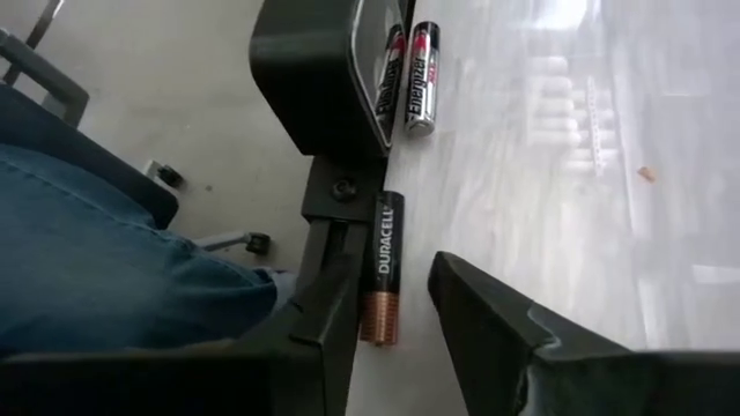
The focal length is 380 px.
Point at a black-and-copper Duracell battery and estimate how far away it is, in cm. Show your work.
Location: (378, 333)
Edge pixels: (378, 345), (387, 192)
Apparent size = √((387 - 378)² + (345 - 192)²) = 153 px
True size ≈ 3.7 cm
Distance = focal length × true size / apparent size = 380 × 3.7 / 153 = 9.2 cm
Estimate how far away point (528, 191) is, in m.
0.100
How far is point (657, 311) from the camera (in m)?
0.086
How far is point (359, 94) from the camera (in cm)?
7.6
